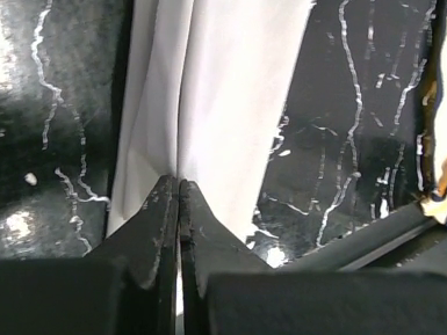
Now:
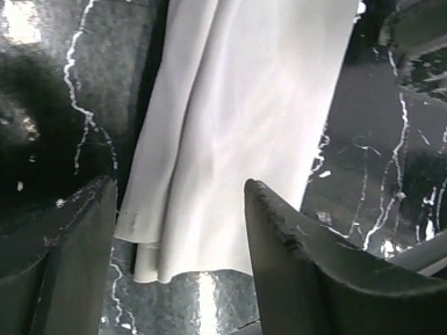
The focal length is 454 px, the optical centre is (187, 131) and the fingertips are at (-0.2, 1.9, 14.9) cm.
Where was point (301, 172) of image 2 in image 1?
[262, 150]
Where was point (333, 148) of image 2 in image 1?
[292, 129]
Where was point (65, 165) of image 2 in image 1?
[34, 140]
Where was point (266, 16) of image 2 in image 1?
out of view
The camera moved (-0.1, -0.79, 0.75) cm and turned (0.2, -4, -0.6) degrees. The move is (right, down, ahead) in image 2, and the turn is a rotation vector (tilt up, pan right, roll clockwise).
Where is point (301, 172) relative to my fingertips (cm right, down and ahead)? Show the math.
Same point in image 1: (262, 150)
Lens distortion: small
Corrected for the turn = (262, 150) rotated by (-0.2, 4, 0.6) degrees = (295, 153)
Disparity in y = 153 - 172 = -19 px
Pixels from centre = 153 - 131 = 22 px
Depth = (focal length * move down - pixels from centre * move ahead) / disparity = (454 * (-0.79) - 22 * 0.75) / (-19) = (-358.66 - 16.5) / (-19) = -375.16 / (-19) = 19.7 cm
Right of the camera = (x - centre x) * depth / focal length = (301 - 187) * 19.7 / 454 = 4.9 cm
Down from the camera = (y - centre y) * depth / focal length = (172 - 131) * 19.7 / 454 = 1.8 cm
Offset = (right, down, depth) - fingertips = (4.9, 1.8, 19.7) - (-0.2, 1.9, 14.9) = (5.1, -0.1, 4.8) cm
Between the fingers? no
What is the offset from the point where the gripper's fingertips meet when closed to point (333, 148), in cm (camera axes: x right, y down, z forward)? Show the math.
Same point in image 1: (292, 129)
Lens distortion: small, but the shift is too small to rely on once the turn is undone
Depth by eye ~ 20.7 cm
Right of the camera = (x - centre x) * depth / focal length = (333 - 187) * 20.7 / 454 = 6.7 cm
Down from the camera = (y - centre y) * depth / focal length = (148 - 131) * 20.7 / 454 = 0.8 cm
Offset = (right, down, depth) - fingertips = (6.7, 0.8, 20.7) - (-0.2, 1.9, 14.9) = (6.9, -1.1, 5.8) cm
Between the fingers? no
